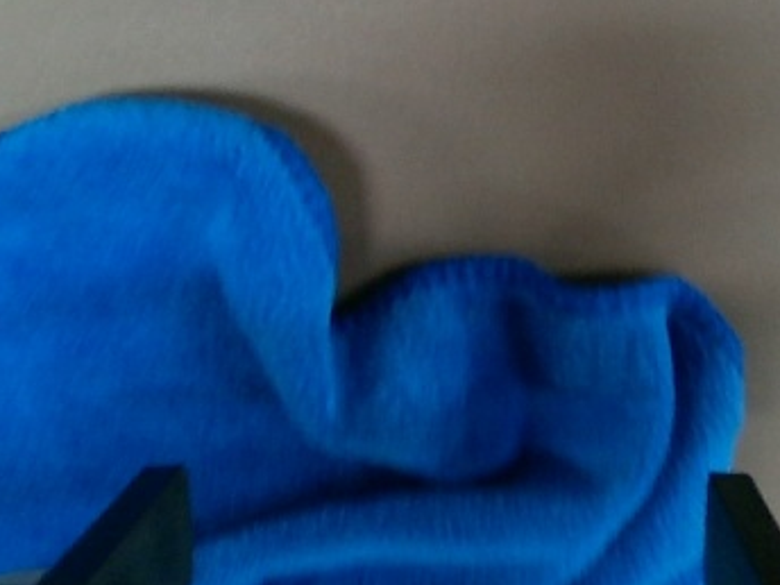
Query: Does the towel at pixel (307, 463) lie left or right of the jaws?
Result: Hmm, left.
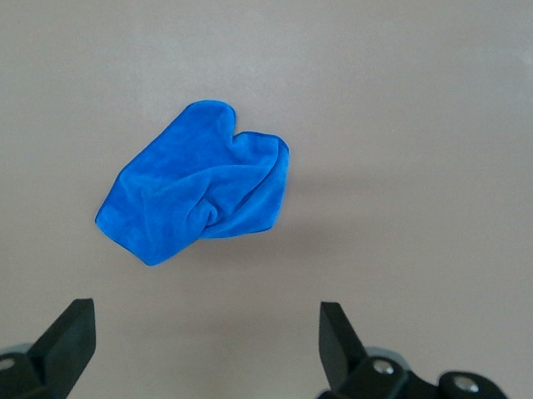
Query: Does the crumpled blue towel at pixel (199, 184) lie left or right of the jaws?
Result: Hmm, left.
